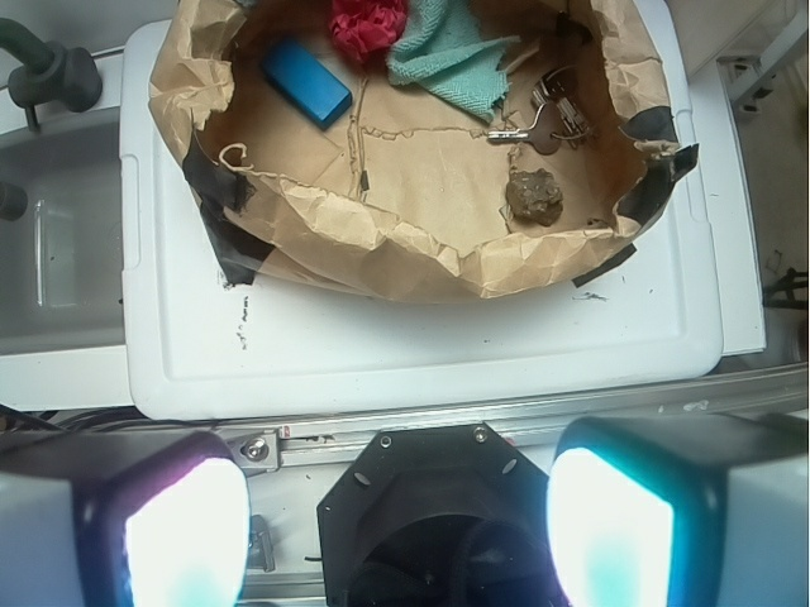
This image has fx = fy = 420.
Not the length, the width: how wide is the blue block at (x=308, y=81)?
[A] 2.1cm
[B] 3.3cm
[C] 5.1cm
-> [B]
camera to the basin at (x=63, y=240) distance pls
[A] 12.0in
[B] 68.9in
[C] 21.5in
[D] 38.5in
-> [A]
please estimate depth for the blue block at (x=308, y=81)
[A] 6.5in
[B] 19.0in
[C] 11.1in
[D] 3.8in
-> [C]
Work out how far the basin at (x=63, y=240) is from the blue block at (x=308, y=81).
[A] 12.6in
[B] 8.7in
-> [B]
